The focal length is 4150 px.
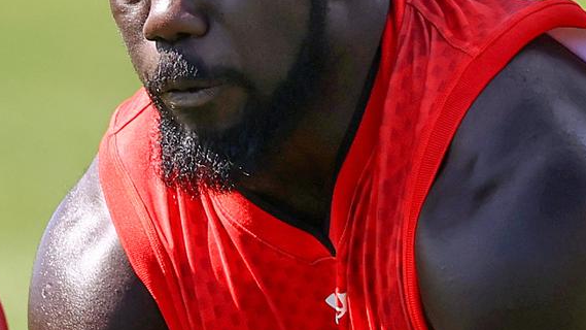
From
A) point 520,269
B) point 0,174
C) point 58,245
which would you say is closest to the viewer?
point 520,269

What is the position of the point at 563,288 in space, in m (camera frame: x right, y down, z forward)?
(0.51, 0.23, 7.84)

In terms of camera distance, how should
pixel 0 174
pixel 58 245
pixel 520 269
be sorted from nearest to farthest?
pixel 520 269 → pixel 58 245 → pixel 0 174

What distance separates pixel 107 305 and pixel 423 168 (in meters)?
1.23

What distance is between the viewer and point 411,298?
322 inches

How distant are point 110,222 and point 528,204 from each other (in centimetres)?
160

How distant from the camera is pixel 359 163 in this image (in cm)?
848

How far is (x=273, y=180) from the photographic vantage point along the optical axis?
28.7 ft

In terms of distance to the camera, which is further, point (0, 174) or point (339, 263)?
point (0, 174)

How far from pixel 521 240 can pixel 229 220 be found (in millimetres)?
1157

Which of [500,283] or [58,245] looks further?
[58,245]

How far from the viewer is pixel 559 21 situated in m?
8.59

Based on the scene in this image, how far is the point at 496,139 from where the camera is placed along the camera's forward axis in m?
8.12

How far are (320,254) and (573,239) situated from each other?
3.24 ft

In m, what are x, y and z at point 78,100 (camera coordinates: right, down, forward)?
(-1.40, -0.42, 27.13)

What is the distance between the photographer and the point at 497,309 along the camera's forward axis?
25.8ft

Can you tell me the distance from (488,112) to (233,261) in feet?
3.01

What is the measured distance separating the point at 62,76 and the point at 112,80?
0.52 meters

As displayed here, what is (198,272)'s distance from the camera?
895cm

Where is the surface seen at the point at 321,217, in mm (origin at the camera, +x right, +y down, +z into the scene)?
(61, 110, 8816)

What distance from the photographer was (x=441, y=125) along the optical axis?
820cm

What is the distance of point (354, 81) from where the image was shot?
8482 millimetres

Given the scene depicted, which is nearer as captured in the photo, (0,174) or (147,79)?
(147,79)
